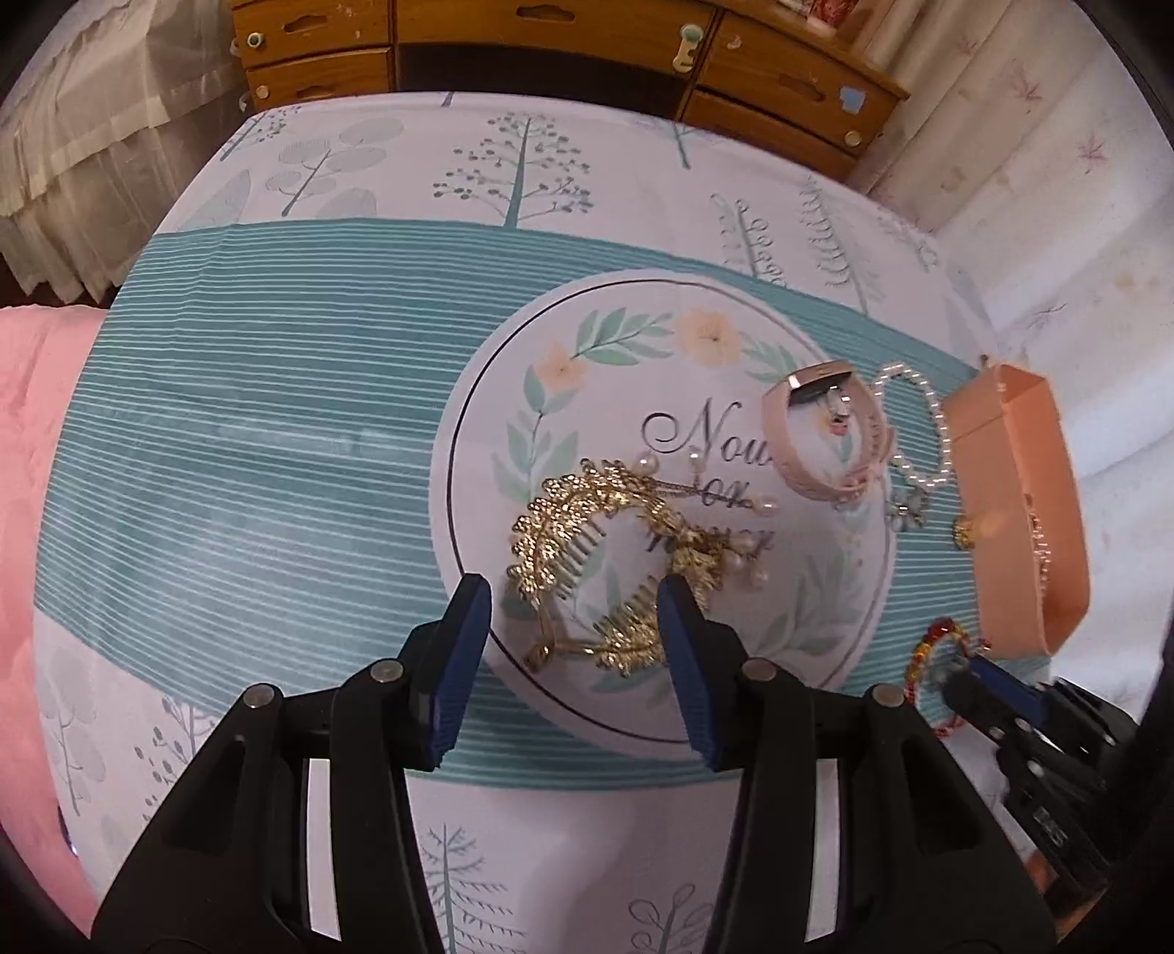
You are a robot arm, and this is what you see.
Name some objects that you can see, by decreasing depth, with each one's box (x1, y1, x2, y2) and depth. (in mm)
- wooden drawer cabinet: [683, 91, 856, 181], 568 mm
- white pearl bracelet: [872, 361, 953, 492], 209 mm
- pink smart band: [762, 360, 894, 503], 175 mm
- red beaded bracelet: [905, 617, 971, 739], 158 mm
- gold hair accessory: [507, 459, 759, 677], 153 mm

